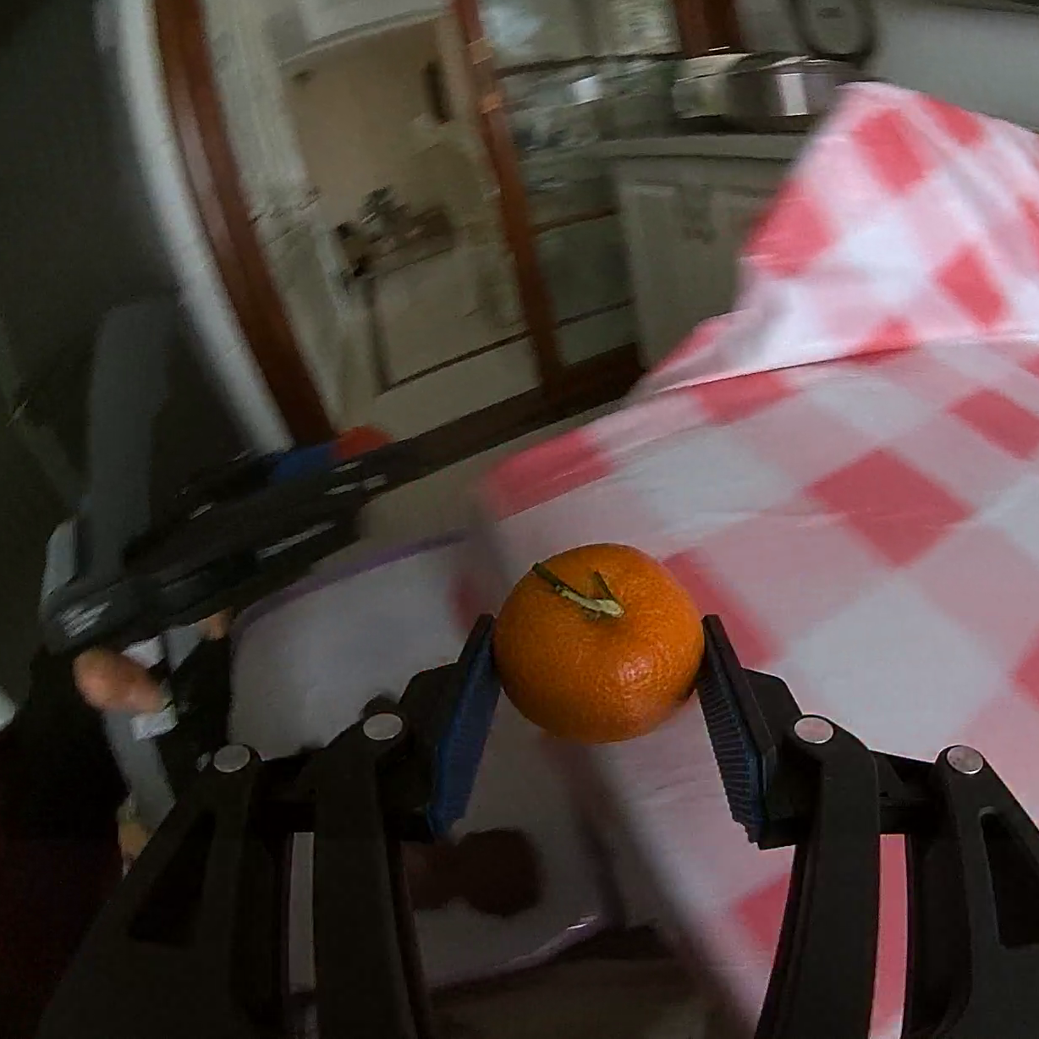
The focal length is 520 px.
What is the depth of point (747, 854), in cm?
10.5
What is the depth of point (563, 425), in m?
1.563
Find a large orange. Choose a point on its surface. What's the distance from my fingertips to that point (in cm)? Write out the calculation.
Where the fingertips would meet: at (600, 646), depth: about 12.9 cm
Large orange: at (596, 643), depth: about 9.9 cm
Ahead = object depth - fingertip depth = 9.9 - 12.9 = -3.0 cm
Right of the fingertips: about -0.1 cm
Down from the fingertips: about -0.9 cm
Total distance = sqrt(ahead^2 + right^2 + down^2) = sqrt((-3.0)^2 + (-0.1)^2 + (-0.9)^2) = 3.1 cm
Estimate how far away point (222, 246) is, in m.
0.933
